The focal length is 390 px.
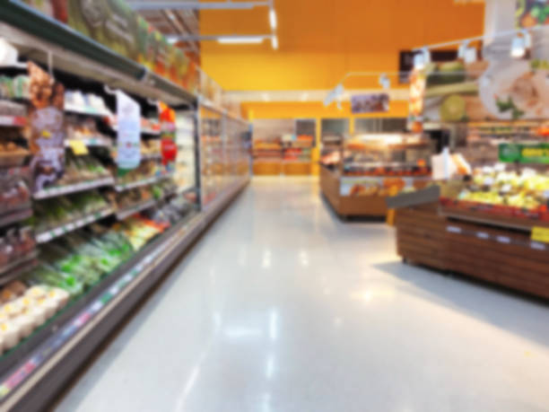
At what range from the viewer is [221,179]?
8.19 meters

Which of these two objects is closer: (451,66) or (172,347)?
(172,347)

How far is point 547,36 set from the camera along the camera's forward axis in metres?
5.75

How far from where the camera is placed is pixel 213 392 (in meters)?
2.23

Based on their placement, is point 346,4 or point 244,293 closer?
point 244,293

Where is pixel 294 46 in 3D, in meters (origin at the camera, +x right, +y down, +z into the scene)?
(0.61, -4.83, 11.88)

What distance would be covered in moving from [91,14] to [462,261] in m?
3.93

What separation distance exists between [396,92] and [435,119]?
8.17 meters

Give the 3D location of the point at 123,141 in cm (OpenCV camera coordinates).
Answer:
(-120, -51, 312)

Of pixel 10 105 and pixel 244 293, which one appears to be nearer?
pixel 10 105

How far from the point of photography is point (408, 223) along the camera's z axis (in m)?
4.56

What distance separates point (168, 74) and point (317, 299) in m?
2.96

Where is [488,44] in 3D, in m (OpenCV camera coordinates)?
(3.82, -2.88, 7.00)

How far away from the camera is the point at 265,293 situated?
3746 mm

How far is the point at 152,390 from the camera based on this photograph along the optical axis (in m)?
2.24

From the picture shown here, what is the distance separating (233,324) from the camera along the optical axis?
307 cm

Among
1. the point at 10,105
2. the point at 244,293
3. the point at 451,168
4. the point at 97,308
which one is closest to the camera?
the point at 10,105

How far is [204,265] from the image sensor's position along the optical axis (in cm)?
462

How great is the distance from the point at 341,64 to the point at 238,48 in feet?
10.5

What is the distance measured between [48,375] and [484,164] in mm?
6593

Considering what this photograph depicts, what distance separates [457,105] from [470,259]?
2.89m

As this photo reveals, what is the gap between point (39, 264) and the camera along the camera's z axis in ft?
8.49

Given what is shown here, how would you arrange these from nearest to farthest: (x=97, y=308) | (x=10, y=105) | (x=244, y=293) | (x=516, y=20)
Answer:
(x=10, y=105), (x=97, y=308), (x=244, y=293), (x=516, y=20)
